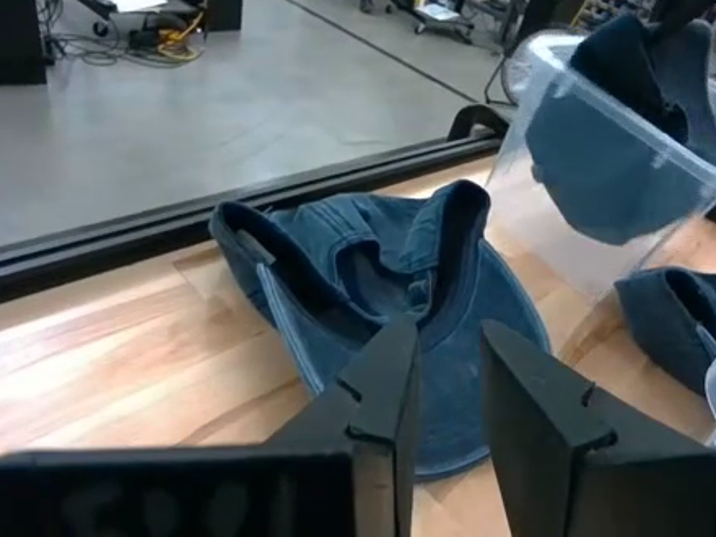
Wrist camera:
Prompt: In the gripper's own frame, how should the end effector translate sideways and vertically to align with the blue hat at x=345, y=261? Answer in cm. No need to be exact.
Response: left by 6 centimeters, down by 8 centimeters

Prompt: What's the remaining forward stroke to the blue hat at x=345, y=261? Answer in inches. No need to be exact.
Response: approximately 10 inches

